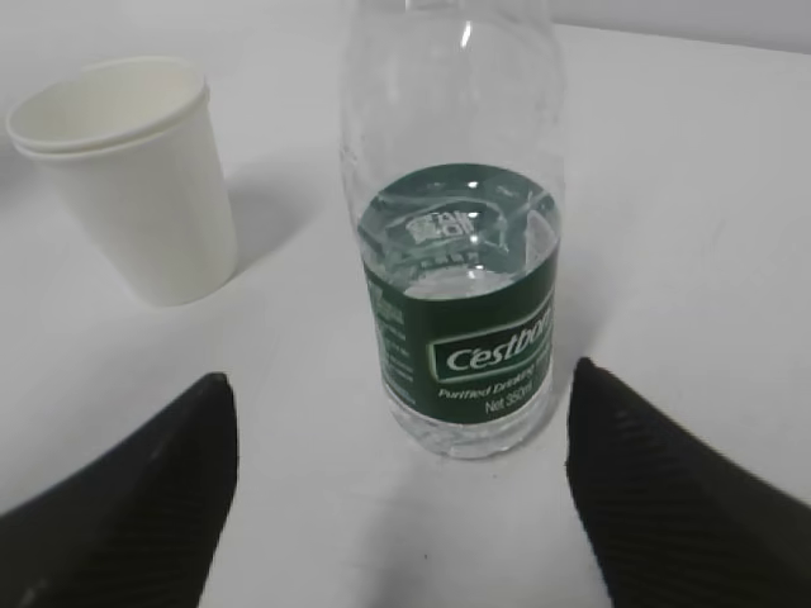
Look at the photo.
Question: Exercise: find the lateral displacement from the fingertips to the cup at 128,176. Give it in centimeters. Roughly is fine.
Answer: 10 centimeters to the left

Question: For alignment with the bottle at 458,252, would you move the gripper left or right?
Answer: Right

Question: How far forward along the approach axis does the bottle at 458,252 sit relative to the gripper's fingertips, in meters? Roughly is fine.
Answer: 0.04 meters

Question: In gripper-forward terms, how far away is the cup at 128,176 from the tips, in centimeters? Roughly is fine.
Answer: 13 centimeters

